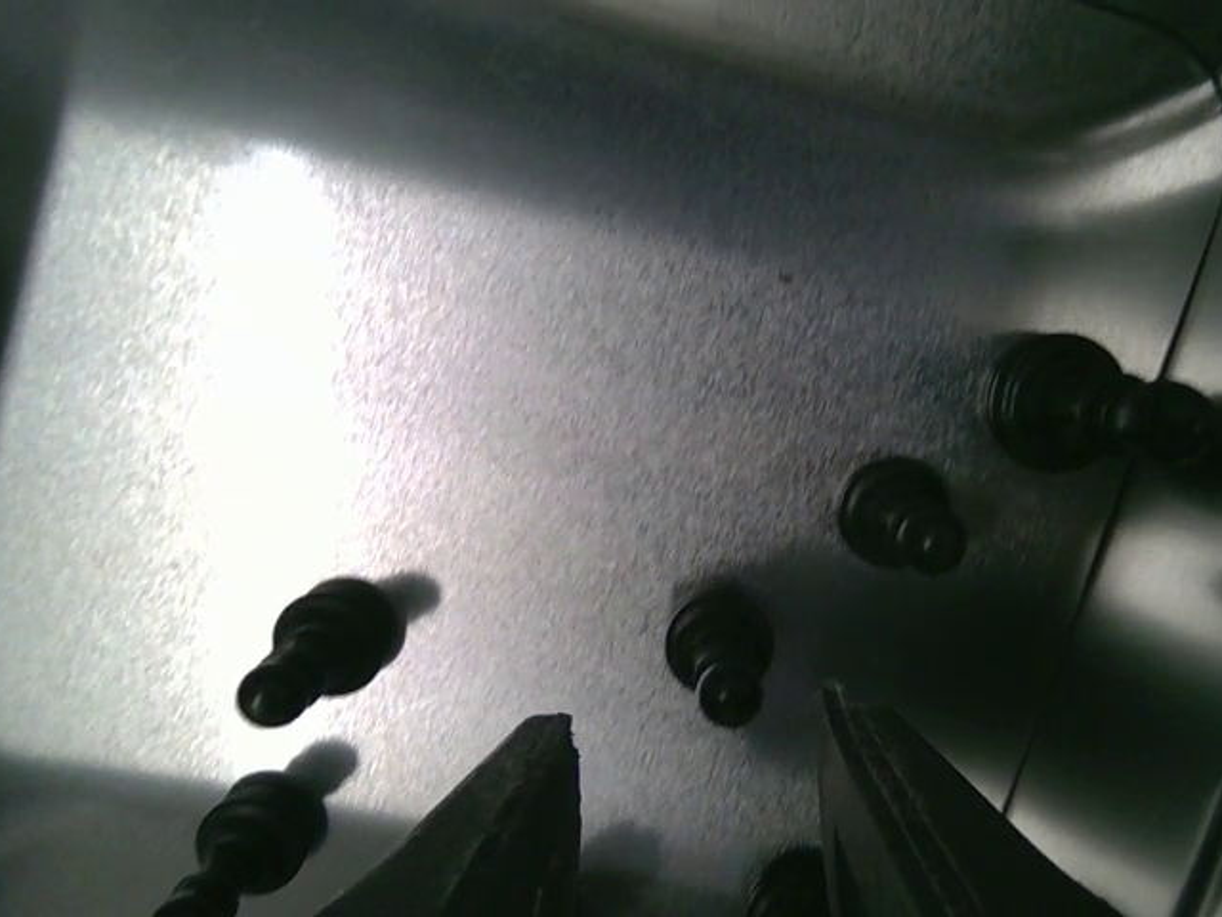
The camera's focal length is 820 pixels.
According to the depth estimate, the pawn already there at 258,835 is 0.12 m from the camera.
